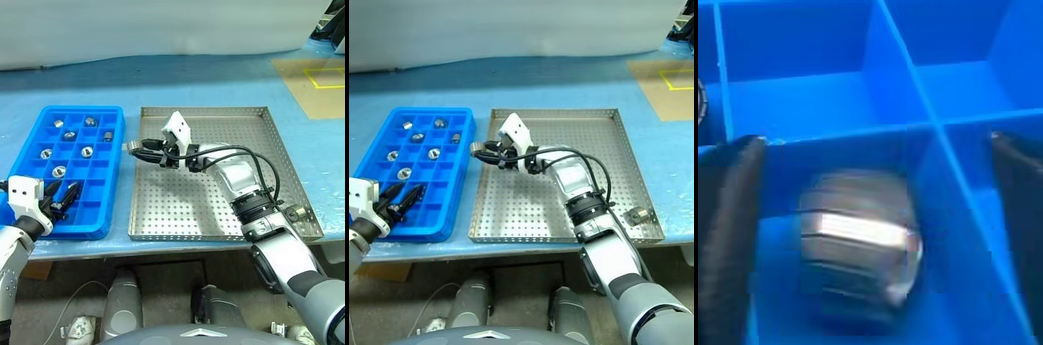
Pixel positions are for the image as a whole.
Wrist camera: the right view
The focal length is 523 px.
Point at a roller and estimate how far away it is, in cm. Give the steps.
Pixel: (855, 245)
Edge pixels: (857, 170), (866, 320)
Apparent size = √((866 - 857)² + (320 - 170)²) = 150 px
Real size ≈ 3.5 cm
Depth = focal length · real size / apparent size = 523 · 3.5 / 150 = 12.2 cm
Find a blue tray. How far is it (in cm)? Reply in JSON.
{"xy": [955, 52], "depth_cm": 18.8}
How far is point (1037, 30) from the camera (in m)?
0.16
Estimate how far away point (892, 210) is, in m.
0.12
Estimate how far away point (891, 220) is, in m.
0.12
